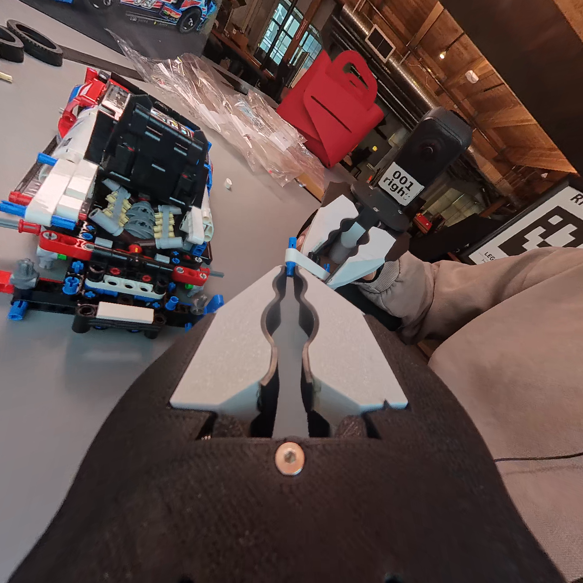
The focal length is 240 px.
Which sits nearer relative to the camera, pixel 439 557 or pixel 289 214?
pixel 439 557

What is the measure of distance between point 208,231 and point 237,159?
13.29 inches

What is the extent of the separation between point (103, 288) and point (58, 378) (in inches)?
1.88

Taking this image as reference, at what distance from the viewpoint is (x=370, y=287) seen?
1.176ft

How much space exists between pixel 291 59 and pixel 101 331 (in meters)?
6.272

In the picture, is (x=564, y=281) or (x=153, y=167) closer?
(x=153, y=167)

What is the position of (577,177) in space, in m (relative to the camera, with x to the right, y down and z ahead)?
(0.717, -0.286, 0.613)

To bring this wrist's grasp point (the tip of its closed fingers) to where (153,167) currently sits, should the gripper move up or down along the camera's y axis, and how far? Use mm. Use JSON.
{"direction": "up", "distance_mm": 65}

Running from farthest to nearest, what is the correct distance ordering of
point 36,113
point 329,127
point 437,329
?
point 329,127 > point 437,329 > point 36,113

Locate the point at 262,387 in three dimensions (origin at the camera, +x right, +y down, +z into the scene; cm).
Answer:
(-0.8, 2.7, 6.9)

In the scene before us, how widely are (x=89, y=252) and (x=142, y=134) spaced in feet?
0.247

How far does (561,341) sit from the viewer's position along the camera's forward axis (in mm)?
229

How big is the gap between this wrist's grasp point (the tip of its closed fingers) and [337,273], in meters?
0.037

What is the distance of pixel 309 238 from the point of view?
0.183 m

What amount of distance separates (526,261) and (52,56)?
630 millimetres

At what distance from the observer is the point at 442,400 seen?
66 mm

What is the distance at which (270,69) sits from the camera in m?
4.135

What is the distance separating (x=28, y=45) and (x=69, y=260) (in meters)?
0.296

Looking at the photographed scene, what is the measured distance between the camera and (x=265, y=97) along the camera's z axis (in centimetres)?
129.3

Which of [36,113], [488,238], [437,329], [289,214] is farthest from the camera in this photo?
[488,238]

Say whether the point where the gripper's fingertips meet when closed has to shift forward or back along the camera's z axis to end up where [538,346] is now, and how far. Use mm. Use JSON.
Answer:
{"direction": "forward", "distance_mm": 87}

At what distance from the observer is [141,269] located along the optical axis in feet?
0.474

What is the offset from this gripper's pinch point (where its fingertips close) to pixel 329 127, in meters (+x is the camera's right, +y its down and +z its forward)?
(0.138, -0.577, 0.730)

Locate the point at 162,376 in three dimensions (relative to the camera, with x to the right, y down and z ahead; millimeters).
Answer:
(-38, 25, 71)

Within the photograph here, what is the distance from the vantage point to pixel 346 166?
135.57 inches

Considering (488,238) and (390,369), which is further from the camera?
(488,238)

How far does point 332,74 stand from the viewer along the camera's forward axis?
0.825 m
